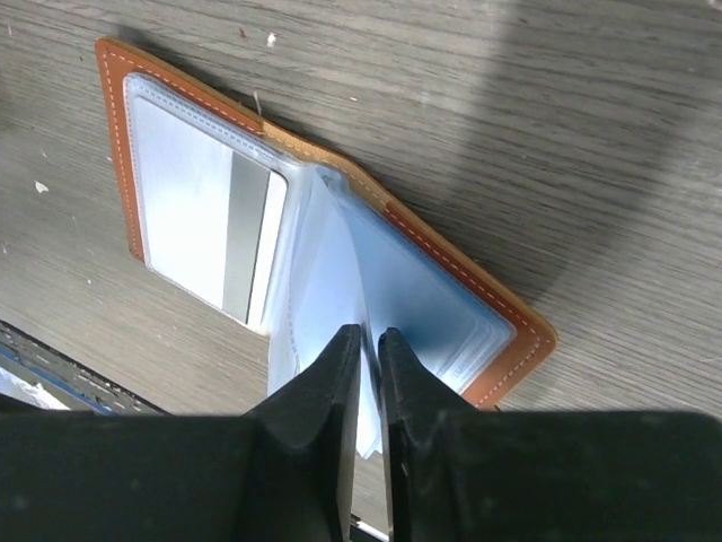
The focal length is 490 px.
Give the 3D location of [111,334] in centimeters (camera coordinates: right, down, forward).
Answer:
(-16.1, 4.1, 31.9)

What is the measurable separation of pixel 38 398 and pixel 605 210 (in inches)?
23.33

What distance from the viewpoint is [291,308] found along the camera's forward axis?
170 millimetres

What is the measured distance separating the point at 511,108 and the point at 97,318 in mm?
292

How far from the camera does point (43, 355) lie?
0.424m

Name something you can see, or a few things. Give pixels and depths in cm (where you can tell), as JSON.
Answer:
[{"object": "clear sleeve page", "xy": [339, 267]}, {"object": "card holder", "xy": [469, 287], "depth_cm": 12.5}]

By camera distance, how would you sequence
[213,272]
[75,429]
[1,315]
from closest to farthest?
[75,429] < [213,272] < [1,315]

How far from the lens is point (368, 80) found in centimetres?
12.2

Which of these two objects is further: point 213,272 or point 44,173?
point 44,173

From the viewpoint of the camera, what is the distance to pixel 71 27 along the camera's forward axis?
0.159 meters

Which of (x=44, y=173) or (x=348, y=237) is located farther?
(x=44, y=173)

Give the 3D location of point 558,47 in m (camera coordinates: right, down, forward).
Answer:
(0.040, -0.045, 0.097)

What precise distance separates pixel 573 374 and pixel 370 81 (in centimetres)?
10.6

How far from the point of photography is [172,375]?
31.2 cm

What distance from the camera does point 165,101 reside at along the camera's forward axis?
0.467 feet

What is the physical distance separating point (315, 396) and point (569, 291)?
80mm

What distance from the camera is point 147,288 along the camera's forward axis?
0.824ft

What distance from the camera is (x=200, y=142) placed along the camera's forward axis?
0.145 m
